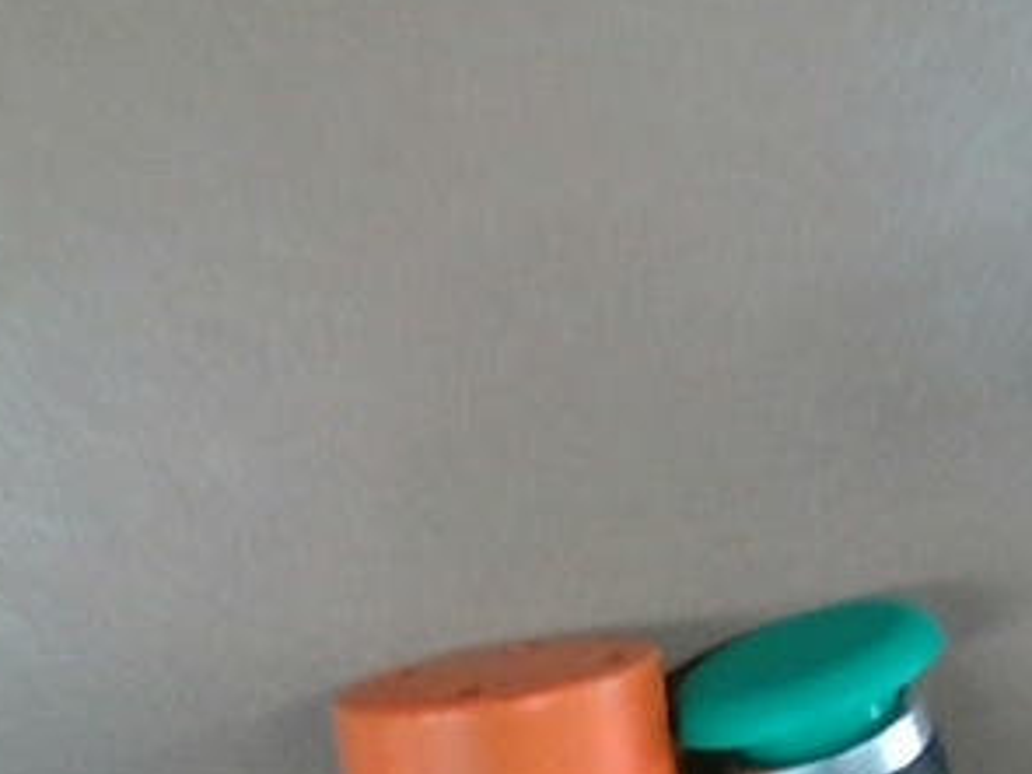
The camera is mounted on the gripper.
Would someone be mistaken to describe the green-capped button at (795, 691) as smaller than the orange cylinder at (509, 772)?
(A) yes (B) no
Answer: B
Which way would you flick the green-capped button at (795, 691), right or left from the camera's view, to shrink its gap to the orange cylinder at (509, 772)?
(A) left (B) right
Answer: A
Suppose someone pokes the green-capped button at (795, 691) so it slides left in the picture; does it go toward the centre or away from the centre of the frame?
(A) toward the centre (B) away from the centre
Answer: A
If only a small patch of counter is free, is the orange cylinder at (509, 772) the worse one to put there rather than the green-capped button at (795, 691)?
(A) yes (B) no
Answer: A
